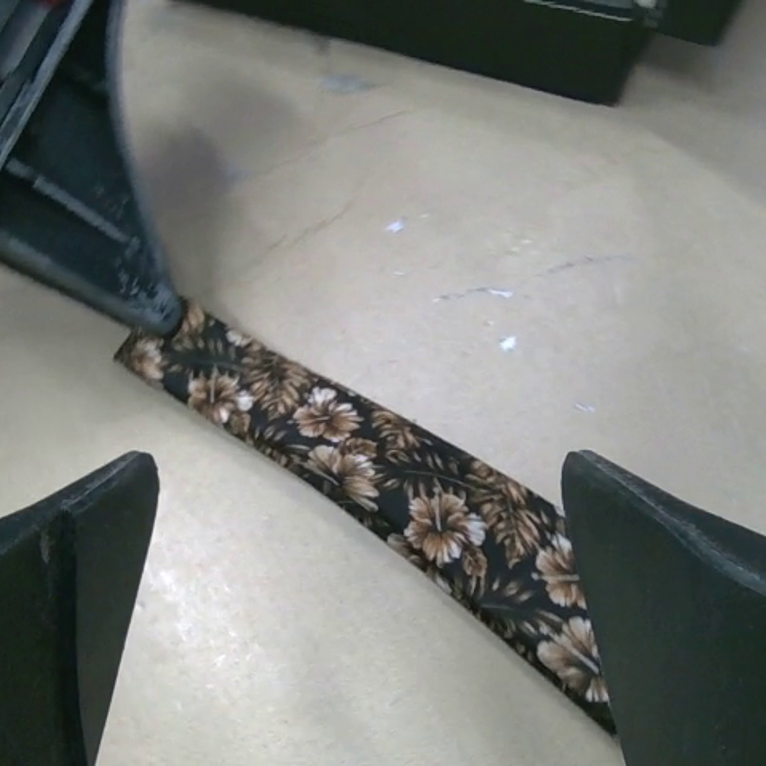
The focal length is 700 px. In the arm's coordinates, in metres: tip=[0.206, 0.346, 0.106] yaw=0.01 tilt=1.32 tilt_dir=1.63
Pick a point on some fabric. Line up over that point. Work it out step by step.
Fabric: at (468, 525)
Spot straight below the gripper: (412, 546)
Gap right in the picture: about 0.019 m
Gap up in the picture: about 0.006 m
Picture right, in the arm's axes = (cos(yaw), sin(yaw)) = (cos(0.01), sin(0.01)) = (1.000, 0.010)
Picture up, in the arm's axes = (-sin(yaw), cos(yaw)) = (-0.010, 1.000)
Move = gap right * picture right + gap up * picture up = 0.019 * (1.000, 0.010) + 0.006 * (-0.010, 1.000) = (0.019, 0.006) m
Goal = tip + move = (0.206, 0.346) + (0.019, 0.006) = (0.225, 0.352) m
Distance to move = sqrt(0.019^2 + 0.006^2) = 0.01992 m
Lined up to begin with (within 0.02 m)? 0.01992 < 0.02, so yes
